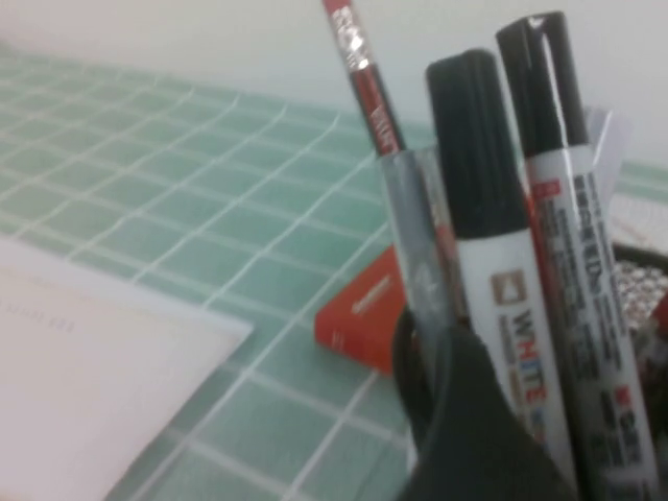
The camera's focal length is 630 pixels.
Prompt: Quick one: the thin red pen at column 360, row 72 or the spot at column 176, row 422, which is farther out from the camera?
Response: The spot at column 176, row 422 is the more distant one.

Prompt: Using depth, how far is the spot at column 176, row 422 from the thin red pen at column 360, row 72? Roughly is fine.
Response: Estimated: 7 inches.

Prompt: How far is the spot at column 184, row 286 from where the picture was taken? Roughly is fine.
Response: Looks like 14 inches.

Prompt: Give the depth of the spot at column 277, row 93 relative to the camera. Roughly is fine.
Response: Maybe 23 inches.

